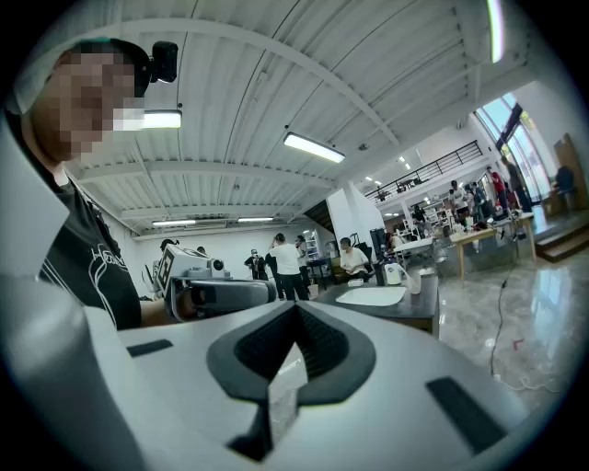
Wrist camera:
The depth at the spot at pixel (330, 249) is 4.82 meters.
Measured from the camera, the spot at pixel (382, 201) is 5.53 meters away.
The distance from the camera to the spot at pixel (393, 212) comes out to 5.63 meters.
